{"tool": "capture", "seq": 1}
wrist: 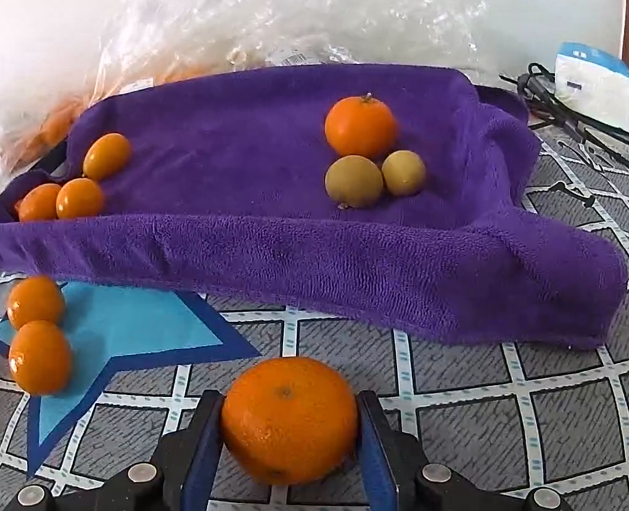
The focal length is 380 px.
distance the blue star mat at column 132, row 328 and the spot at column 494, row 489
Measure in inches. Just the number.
6.3
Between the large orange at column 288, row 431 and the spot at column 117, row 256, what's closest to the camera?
large orange at column 288, row 431
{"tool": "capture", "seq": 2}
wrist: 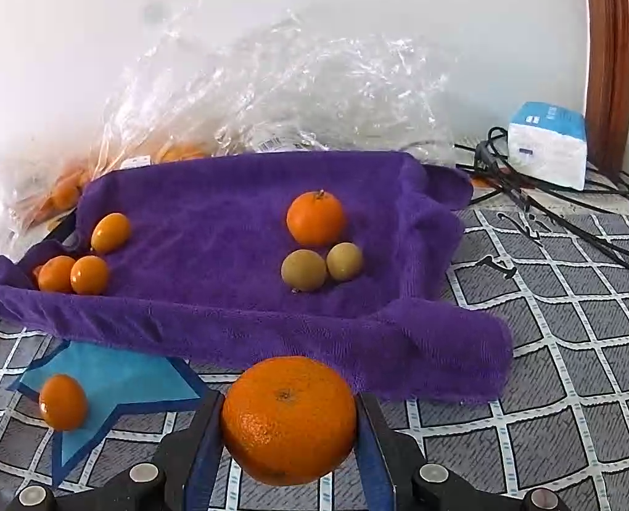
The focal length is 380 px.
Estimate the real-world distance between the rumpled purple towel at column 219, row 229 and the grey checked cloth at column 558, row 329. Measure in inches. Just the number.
10.4
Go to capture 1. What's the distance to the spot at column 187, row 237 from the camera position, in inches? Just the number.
5.8
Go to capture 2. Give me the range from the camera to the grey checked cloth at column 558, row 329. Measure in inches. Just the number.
7.4
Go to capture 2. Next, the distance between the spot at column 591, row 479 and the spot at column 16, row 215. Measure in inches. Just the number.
21.9
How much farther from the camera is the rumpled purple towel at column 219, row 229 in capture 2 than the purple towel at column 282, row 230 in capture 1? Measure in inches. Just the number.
7.0
